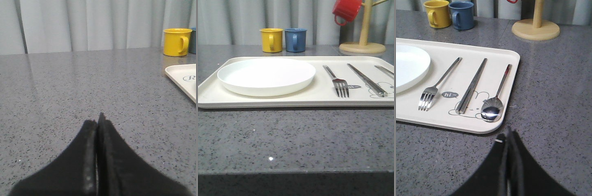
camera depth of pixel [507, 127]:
32 cm
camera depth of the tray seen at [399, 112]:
35 cm
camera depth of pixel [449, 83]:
41 cm
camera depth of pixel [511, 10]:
68 cm
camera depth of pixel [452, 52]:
51 cm
